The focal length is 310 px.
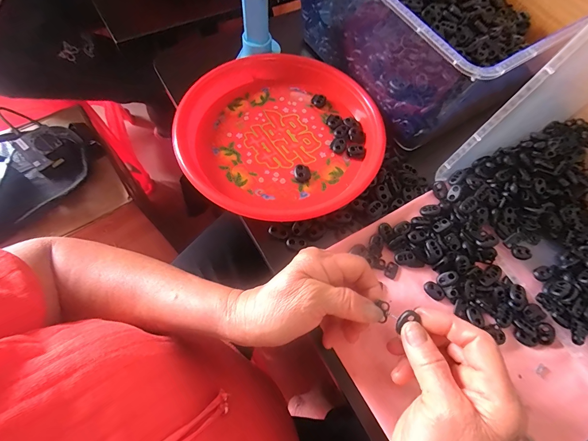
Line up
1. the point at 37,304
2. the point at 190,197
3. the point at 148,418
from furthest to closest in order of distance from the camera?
the point at 190,197, the point at 37,304, the point at 148,418

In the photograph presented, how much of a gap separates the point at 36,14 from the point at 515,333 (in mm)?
885

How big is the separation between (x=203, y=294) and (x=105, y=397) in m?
0.098

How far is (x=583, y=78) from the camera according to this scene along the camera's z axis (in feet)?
0.877

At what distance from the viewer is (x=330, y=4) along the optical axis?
0.370 metres

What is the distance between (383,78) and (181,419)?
0.377 metres

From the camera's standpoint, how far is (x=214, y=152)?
1.187 ft

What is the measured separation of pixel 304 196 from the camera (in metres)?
0.347

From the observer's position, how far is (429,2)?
1.149ft

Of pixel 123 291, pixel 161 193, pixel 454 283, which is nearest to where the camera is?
pixel 123 291

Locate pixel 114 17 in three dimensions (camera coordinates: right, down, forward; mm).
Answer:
(-341, -386, 583)

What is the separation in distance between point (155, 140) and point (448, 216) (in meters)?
1.072

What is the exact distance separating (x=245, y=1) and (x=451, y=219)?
0.339 m

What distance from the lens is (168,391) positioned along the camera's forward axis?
0.226 meters

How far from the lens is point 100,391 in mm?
194

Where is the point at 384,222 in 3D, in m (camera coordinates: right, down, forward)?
(0.100, 0.002, 0.337)

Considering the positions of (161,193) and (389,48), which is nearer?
(389,48)

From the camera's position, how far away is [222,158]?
36.1 cm

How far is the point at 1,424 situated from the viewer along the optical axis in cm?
15.6

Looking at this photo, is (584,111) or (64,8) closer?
(584,111)

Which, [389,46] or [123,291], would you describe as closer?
[123,291]

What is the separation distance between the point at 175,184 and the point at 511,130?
1.075 metres

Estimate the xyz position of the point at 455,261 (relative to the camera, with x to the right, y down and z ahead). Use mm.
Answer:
(167, 43, 316)
